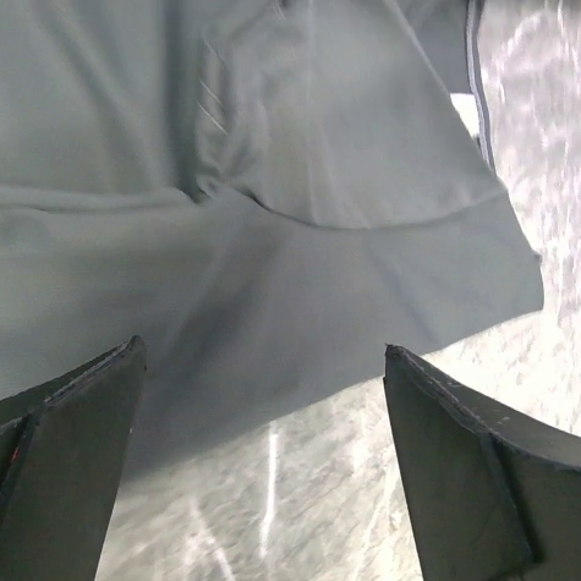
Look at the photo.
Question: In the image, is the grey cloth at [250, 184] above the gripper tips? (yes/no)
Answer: yes

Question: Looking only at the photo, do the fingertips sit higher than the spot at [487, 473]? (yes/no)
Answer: yes

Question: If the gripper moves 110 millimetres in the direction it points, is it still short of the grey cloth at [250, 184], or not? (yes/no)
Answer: no

